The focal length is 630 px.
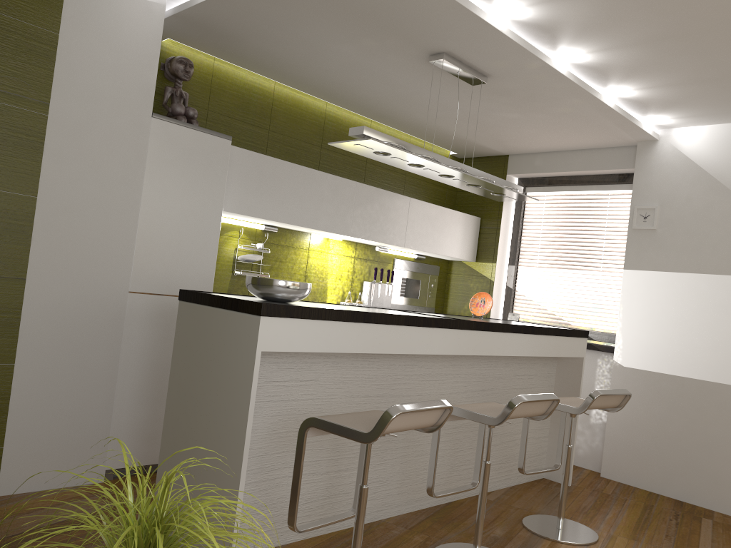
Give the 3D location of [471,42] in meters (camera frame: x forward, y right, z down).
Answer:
(3.50, 0.59, -1.28)

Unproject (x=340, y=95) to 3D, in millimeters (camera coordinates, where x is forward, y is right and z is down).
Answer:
(4780, -191, -1345)

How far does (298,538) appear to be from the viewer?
9.96 ft

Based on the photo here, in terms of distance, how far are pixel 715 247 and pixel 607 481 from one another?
193cm

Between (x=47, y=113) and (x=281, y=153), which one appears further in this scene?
(x=281, y=153)

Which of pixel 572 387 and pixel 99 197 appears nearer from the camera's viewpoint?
pixel 99 197

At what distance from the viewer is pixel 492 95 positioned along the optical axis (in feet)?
14.3

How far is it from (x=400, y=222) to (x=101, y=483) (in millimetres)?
2988

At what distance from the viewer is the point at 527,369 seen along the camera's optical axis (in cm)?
446

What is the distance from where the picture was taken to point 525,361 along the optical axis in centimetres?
443

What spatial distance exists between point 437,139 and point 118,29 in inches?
121

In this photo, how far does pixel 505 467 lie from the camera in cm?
433

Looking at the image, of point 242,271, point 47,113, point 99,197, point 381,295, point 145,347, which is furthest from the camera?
point 381,295

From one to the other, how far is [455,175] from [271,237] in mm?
1613

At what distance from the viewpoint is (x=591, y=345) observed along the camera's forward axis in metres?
5.19

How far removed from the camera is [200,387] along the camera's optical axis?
110 inches

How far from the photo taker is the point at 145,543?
114 centimetres

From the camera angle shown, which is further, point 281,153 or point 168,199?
point 281,153

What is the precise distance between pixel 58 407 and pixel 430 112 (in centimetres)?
330

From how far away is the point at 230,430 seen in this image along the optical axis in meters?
2.60

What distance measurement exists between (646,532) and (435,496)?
161cm

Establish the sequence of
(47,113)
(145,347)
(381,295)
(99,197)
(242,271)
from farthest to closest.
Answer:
(381,295)
(242,271)
(145,347)
(99,197)
(47,113)

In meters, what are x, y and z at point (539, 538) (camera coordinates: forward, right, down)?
(3.46, 0.95, 1.45)
